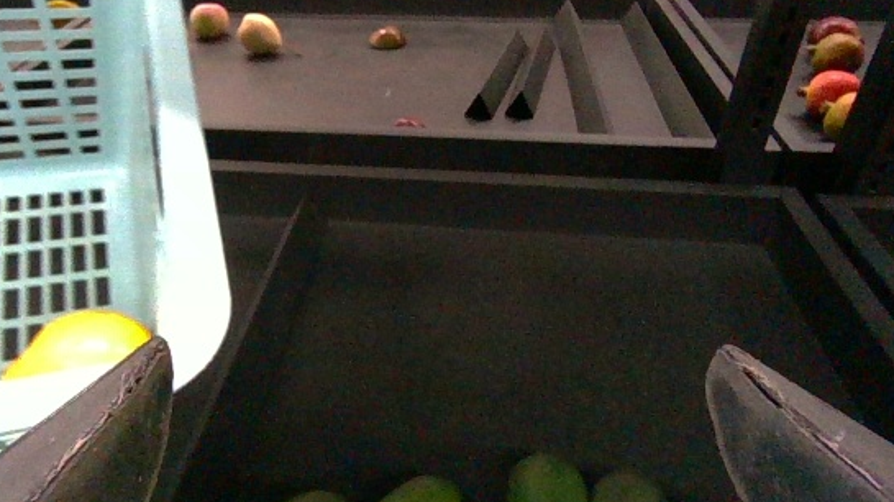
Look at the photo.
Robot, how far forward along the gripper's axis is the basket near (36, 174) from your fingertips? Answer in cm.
31.4 centimeters
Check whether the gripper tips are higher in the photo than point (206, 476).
Yes
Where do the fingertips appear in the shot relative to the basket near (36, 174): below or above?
Below
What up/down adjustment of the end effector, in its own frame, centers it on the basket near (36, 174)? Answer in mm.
Down 122 millimeters
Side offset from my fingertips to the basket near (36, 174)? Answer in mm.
Left 242 millimeters
